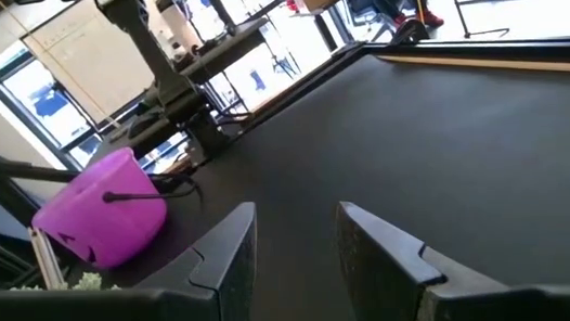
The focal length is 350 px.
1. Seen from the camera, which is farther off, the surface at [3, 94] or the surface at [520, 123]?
The surface at [3, 94].
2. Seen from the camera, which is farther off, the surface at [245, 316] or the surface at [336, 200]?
The surface at [336, 200].
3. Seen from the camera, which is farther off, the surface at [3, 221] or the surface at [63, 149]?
The surface at [63, 149].
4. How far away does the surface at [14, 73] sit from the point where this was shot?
Roughly 2.99 m.
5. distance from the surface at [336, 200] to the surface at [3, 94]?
Roughly 3.72 m.
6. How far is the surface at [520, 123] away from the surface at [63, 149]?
Roughly 3.76 m.
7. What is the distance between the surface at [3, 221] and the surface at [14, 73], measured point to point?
Roughly 1.35 m.
